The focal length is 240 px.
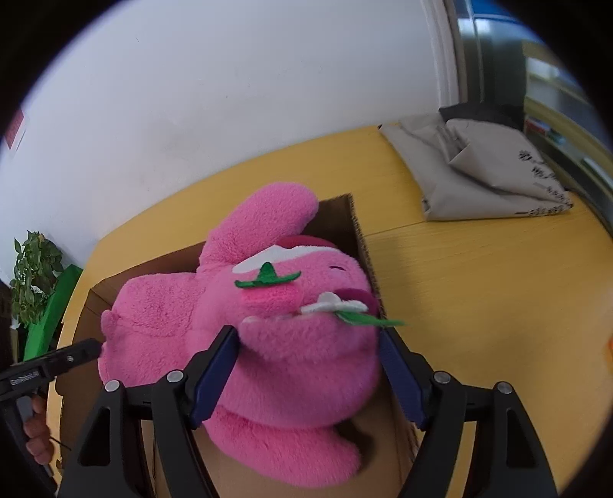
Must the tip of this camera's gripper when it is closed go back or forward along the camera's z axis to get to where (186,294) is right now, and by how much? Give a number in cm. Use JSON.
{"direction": "forward", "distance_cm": 2.9}

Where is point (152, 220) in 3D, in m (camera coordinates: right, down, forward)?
(-0.399, -0.111, 0.506)

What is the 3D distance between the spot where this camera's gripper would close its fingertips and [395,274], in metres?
0.147

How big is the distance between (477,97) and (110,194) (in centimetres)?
111.3

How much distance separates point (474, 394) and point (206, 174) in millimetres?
735

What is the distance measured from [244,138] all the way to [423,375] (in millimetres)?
660

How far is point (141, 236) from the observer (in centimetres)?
46.8

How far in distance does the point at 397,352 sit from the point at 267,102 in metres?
0.626

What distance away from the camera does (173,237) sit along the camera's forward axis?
0.410m

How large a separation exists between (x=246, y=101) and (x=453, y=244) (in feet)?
1.862

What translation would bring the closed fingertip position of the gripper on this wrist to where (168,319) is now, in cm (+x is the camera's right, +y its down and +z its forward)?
(-10.3, 0.4, 1.8)

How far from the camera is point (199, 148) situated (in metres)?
0.554

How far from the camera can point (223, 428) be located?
112 millimetres

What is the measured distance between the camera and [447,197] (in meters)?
0.253

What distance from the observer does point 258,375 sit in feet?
0.333

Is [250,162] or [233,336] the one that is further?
[250,162]

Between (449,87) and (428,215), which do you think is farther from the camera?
(449,87)

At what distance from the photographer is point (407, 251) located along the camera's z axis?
252mm

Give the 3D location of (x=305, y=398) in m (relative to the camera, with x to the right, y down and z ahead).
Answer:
(-0.001, 0.065, 0.100)

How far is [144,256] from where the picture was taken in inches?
15.84

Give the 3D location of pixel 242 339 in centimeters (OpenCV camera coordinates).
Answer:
(-3.0, 3.5, 10.0)

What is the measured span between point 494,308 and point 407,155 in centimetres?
25.8

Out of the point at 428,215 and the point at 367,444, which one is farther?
the point at 428,215

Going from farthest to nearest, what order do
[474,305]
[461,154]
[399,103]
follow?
[399,103] > [461,154] > [474,305]

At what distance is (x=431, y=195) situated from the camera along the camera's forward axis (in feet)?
0.860

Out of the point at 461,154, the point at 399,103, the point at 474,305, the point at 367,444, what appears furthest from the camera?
the point at 399,103

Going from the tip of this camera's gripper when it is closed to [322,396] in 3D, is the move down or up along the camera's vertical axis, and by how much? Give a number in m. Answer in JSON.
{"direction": "down", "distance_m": 0.027}
